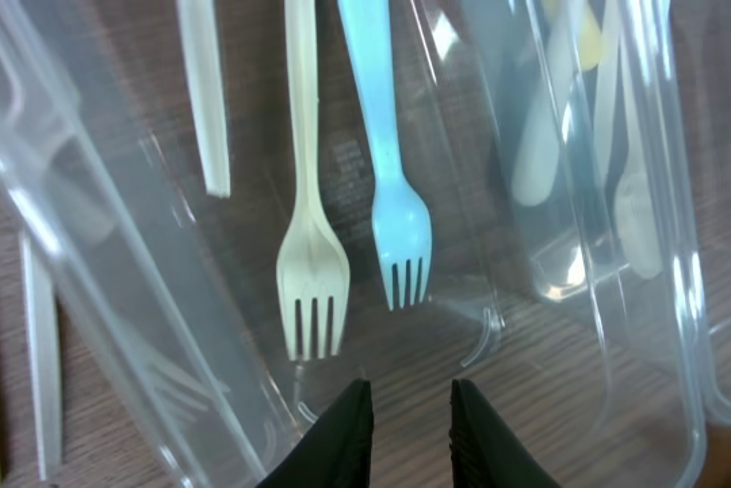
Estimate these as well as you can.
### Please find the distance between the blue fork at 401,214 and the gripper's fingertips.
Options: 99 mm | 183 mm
99 mm

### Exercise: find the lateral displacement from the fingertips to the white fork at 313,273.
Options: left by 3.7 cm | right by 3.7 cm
left by 3.7 cm

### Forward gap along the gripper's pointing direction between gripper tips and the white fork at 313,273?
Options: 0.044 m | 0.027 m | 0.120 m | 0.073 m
0.073 m

